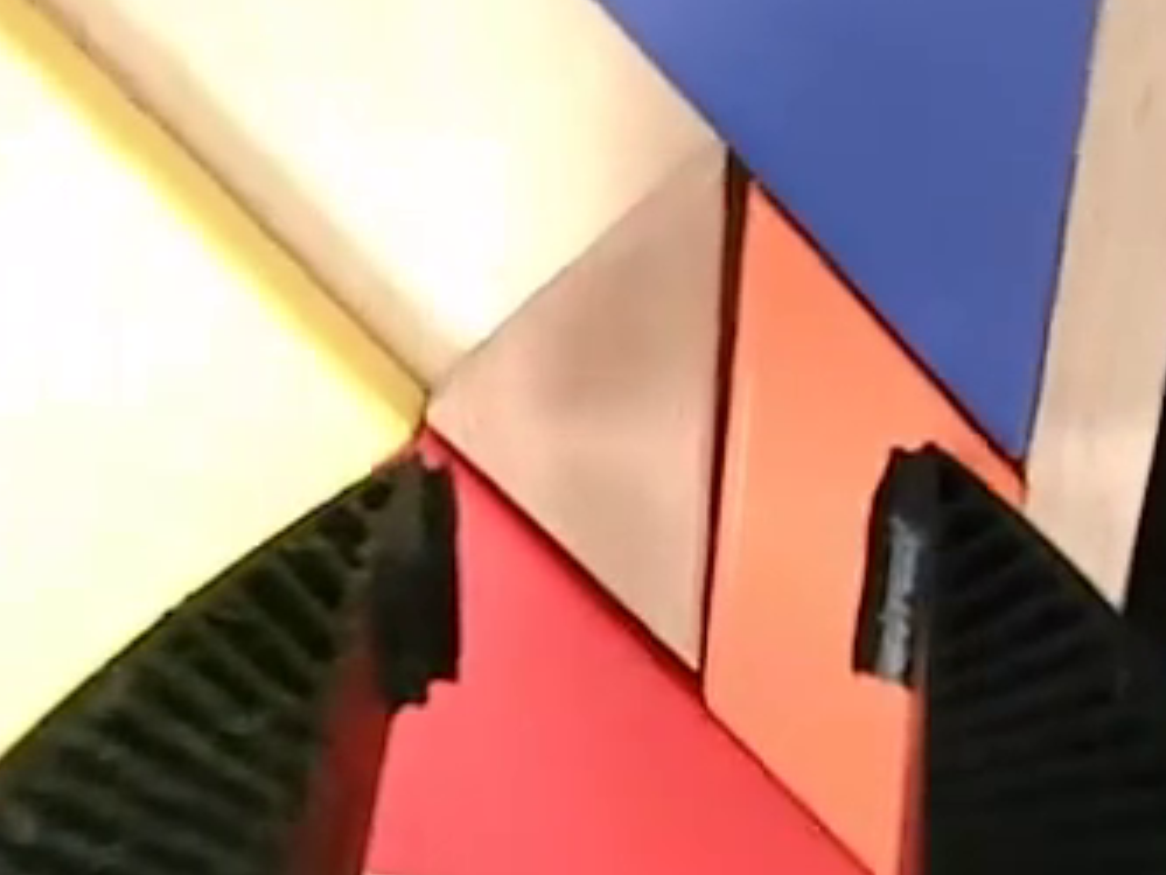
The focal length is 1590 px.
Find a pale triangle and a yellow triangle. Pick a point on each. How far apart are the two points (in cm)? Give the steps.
Pale triangle: pixel (583, 407), depth ≈ 14.5 cm
Yellow triangle: pixel (117, 390), depth ≈ 14.9 cm
Offset across the image ≈ 4.4 cm
Depth offset = 14.9 - 14.5 = 0.4 cm
Total distance = √(offset across the image² + depth offset²) = √(4.4² + 0.4²) = 4.4 cm
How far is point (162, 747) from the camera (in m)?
0.096
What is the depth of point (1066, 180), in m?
0.132
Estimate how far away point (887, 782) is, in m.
0.157
